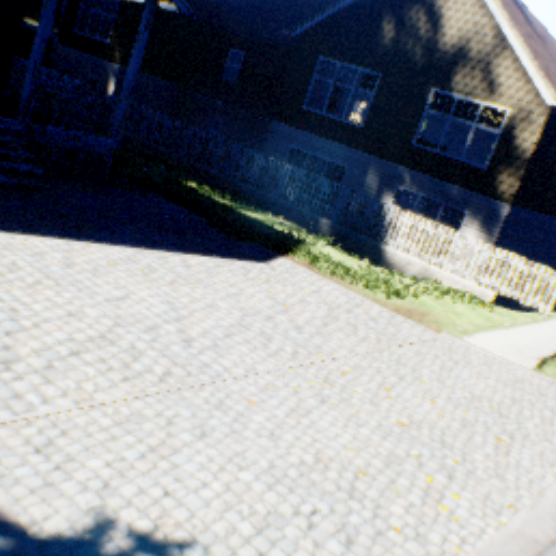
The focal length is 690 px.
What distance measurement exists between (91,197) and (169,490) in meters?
10.5

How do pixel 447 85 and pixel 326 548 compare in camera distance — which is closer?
pixel 326 548

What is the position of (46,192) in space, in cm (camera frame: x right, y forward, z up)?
(-465, 1381, 173)

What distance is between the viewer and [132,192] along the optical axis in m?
16.8

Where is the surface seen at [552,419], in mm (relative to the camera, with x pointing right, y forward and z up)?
(4114, 10362, -2099)

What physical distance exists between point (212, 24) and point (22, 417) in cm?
3334

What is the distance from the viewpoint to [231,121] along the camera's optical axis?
35.4 m

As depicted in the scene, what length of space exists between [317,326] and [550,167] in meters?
16.4

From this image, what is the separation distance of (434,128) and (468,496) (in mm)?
35091

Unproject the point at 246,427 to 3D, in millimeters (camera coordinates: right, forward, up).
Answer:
(-307, 6829, -1470)

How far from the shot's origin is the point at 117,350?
767 centimetres

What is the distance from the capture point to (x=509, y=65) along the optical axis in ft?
73.0

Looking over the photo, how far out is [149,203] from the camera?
16.2 m

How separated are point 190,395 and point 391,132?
1933cm

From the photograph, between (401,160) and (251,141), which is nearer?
(401,160)

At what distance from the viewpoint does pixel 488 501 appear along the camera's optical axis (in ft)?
23.0

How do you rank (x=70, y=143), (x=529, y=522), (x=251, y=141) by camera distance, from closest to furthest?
(x=529, y=522), (x=70, y=143), (x=251, y=141)

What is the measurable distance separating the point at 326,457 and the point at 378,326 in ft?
19.3

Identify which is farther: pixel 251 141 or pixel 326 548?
pixel 251 141

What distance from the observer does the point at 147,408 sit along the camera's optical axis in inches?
260

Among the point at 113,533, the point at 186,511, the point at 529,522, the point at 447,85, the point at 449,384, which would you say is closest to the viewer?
the point at 113,533

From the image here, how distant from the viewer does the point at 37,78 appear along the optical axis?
559 inches

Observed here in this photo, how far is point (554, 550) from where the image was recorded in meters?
6.54
